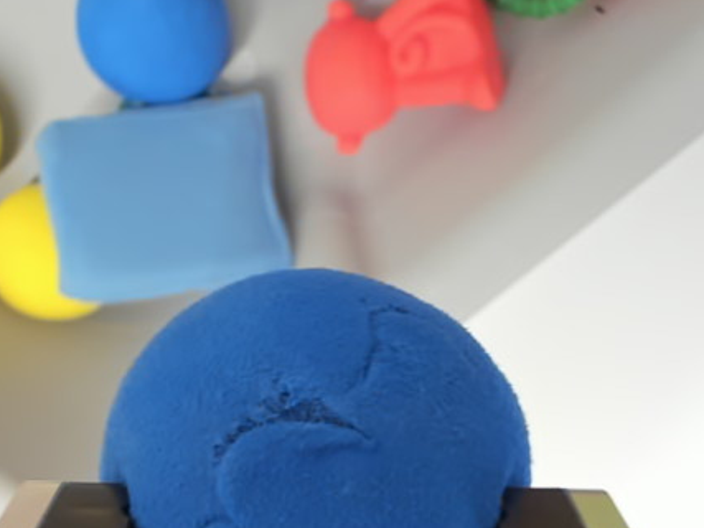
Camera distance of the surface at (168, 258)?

33.6 cm.

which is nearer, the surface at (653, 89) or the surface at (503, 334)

It's the surface at (653, 89).

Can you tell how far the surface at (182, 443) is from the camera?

Roughly 9.6 cm from the viewpoint.

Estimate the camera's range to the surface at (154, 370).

It's 10.3 cm away.

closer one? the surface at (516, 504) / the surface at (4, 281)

The surface at (516, 504) is closer to the camera.

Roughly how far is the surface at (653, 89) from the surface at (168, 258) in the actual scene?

Looks like 20.2 cm.

